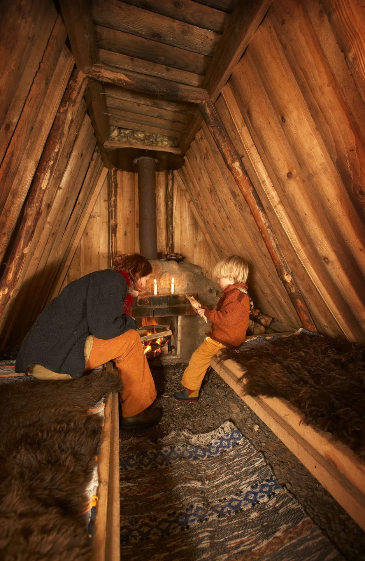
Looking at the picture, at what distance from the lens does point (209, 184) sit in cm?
290

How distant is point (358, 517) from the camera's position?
0.87m

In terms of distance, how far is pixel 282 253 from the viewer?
83.7 inches

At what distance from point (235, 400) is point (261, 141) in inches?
83.3

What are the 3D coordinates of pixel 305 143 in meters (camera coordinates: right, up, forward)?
(0.68, 0.76, 1.44)

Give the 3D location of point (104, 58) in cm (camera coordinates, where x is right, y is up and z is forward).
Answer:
(-55, 156, 183)

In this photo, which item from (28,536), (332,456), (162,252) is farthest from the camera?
(162,252)

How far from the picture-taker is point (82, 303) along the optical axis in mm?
1581

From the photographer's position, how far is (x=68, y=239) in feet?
10.3

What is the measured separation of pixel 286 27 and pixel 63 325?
6.43 feet

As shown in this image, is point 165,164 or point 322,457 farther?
point 165,164

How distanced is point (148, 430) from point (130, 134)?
3003mm

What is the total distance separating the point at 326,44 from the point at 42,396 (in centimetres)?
221

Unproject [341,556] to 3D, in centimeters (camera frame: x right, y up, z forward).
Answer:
(68, -119, 112)

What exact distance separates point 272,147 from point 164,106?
4.14 feet

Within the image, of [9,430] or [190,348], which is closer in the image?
[9,430]

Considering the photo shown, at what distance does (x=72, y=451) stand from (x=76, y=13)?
210 centimetres

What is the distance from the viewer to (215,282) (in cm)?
373

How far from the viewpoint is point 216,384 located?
2.63 meters

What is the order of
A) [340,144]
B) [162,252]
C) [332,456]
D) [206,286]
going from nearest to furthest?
1. [332,456]
2. [340,144]
3. [206,286]
4. [162,252]

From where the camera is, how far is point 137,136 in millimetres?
3004

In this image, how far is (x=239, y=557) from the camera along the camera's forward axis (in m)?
1.17

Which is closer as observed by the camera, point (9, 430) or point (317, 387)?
point (9, 430)
